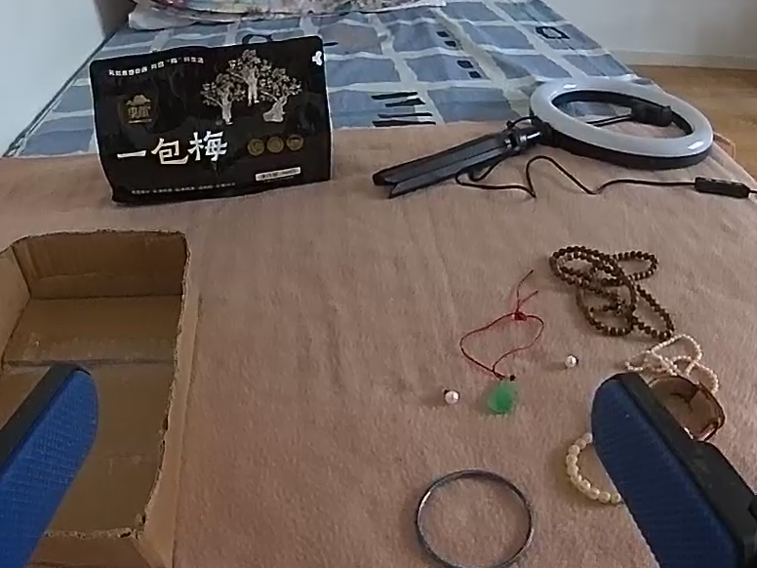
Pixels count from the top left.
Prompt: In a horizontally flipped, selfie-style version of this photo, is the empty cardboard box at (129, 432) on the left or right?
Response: right

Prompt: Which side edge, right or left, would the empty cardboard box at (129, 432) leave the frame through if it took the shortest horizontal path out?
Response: left

